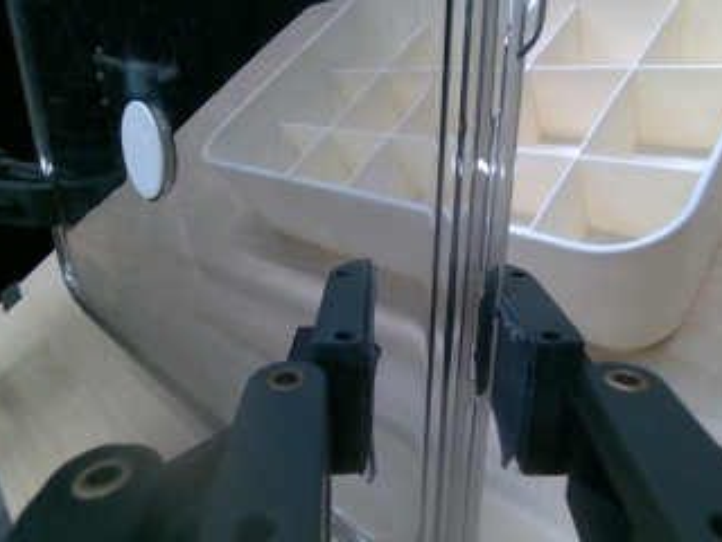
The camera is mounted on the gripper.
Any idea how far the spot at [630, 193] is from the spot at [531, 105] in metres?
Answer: Roughly 0.098 metres.
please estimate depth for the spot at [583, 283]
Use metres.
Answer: It's about 0.165 metres away.
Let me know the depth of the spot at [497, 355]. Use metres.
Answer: It's 0.087 metres away.
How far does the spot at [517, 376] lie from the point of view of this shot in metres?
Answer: The spot at [517, 376] sits about 0.078 metres away.
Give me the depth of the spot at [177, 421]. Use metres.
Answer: That's 0.298 metres.
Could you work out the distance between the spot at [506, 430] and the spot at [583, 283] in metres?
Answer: They're about 0.099 metres apart.
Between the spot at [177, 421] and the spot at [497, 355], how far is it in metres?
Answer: About 0.261 metres, straight-line.
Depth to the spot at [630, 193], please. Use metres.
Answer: Around 0.204 metres.
